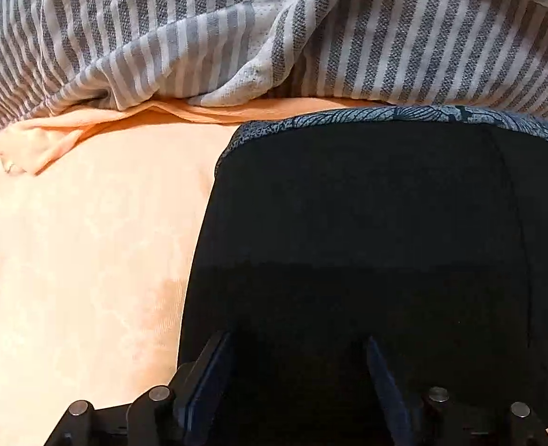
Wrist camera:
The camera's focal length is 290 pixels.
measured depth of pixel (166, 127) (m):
0.270
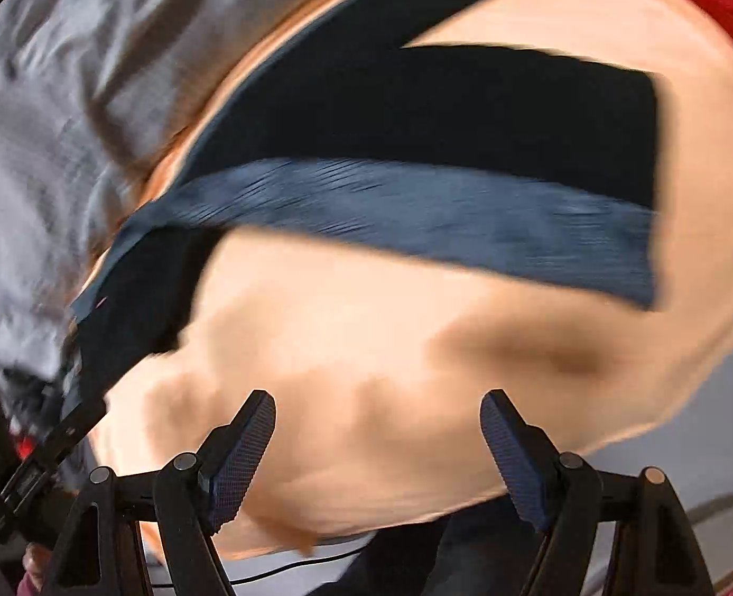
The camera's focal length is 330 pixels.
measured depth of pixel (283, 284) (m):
0.217
